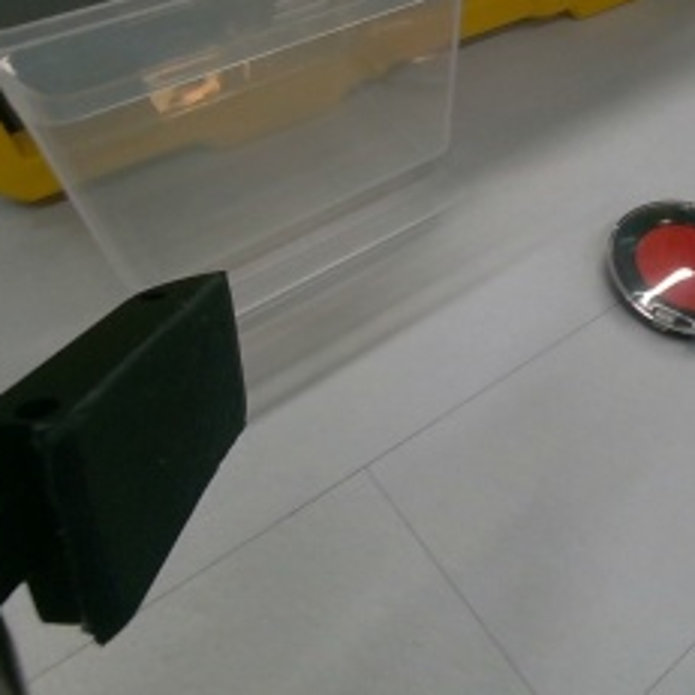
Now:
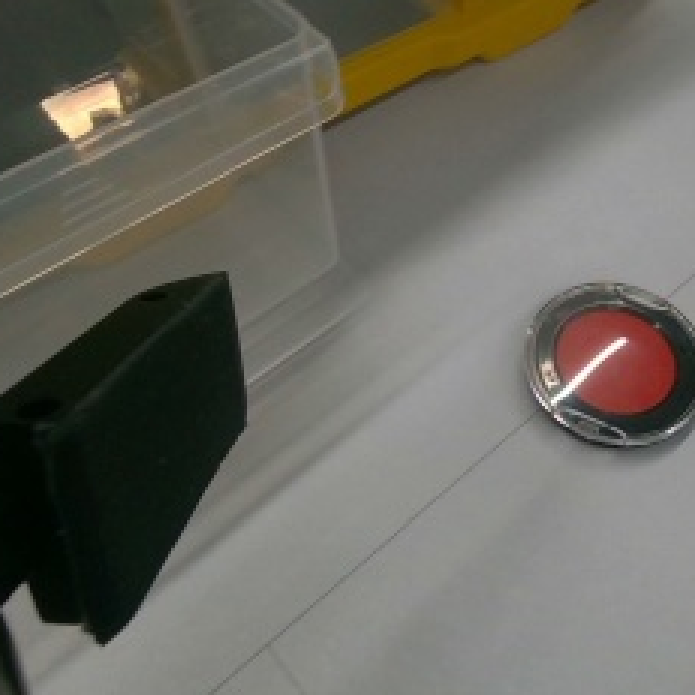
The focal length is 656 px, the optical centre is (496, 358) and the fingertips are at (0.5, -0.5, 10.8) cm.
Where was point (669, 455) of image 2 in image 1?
out of view
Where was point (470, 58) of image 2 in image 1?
[562, 11]
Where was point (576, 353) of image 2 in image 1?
[654, 257]
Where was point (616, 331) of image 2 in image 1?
[692, 242]
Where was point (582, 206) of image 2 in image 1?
[661, 141]
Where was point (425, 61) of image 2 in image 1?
[523, 6]
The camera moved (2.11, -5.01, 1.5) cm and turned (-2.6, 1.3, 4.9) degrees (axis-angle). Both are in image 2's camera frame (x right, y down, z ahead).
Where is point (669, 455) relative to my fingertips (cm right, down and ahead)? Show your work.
Match in image 1: out of view, so can't triangulate
Depth ~ 20.9 cm
Right of the camera = (x - centre x) * depth / focal length = (669 - 496) * 20.9 / 656 = 5.5 cm
Down from the camera = (y - centre y) * depth / focal length = (455 - 358) * 20.9 / 656 = 3.1 cm
Offset = (right, down, depth) - fingertips = (5.5, 3.1, 20.9) - (0.5, -0.5, 10.8) = (5.0, 3.6, 10.1) cm
Between the fingers? no
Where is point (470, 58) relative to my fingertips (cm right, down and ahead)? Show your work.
Match in image 1: (562, 11)
Lens distortion: small
Without the rotation = (562, 11) rotated by (2.6, -1.3, -4.9) degrees = (517, -31)
Shift in y = -31 - 58 = -89 px
Pixels from centre = -31 - 358 = -389 px
Depth = (focal length * move down - pixels from centre * move ahead) / shift = (656 * (-5.01) - (-389) * 1.5) / (-89) = (-3286.56 - (-583.5)) / (-89) = -2703.06 / (-89) = 30.4 cm
Right of the camera = (x - centre x) * depth / focal length = (470 - 496) * 30.4 / 656 = -1.2 cm
Down from the camera = (y - centre y) * depth / focal length = (58 - 358) * 30.4 / 656 = -13.9 cm
Offset = (right, down, depth) - fingertips = (-1.2, -13.9, 30.4) - (0.5, -0.5, 10.8) = (-1.7, -13.4, 19.6) cm
Between the fingers? no
